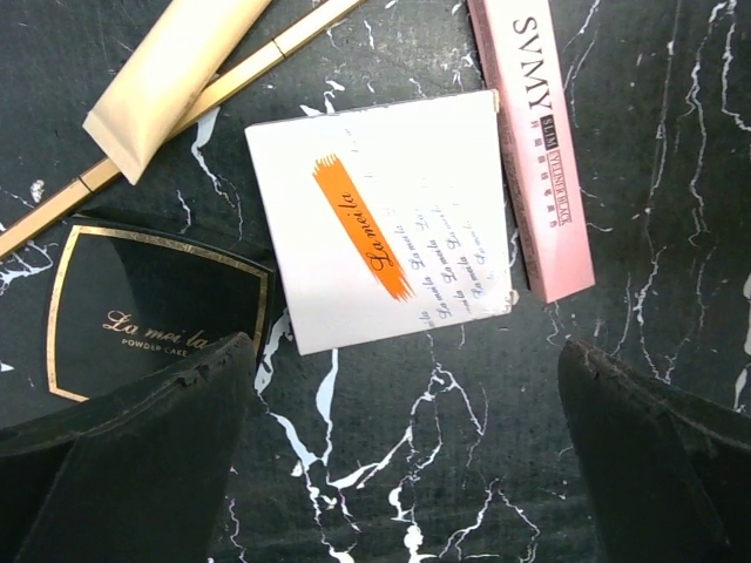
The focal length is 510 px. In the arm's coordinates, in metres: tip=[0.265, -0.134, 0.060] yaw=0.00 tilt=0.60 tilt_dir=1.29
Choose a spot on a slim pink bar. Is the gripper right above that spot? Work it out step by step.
Slim pink bar: at (514, 24)
Going straight down, the gripper lands at: (390, 312)
Gap right in the image ≈ 0.039 m
Gap up in the image ≈ 0.093 m
Image right, in the arm's axes = (cos(yaw), sin(yaw)) = (cos(0.00), sin(0.00)) = (1.000, 0.000)
Image up, in the arm's axes = (-sin(yaw), cos(yaw)) = (0.000, 1.000)
Move = gap right · image right + gap up · image up = 0.039 · (1.000, 0.000) + 0.093 · (0.000, 1.000) = (0.039, 0.093) m
Goal = tip + move = (0.265, -0.134) + (0.039, 0.093) = (0.304, -0.041) m
Length of the move = √(0.039² + 0.093²) = 0.101 m
Lined up (within 0.02 m)? 0.101 ≥ 0.02, so no
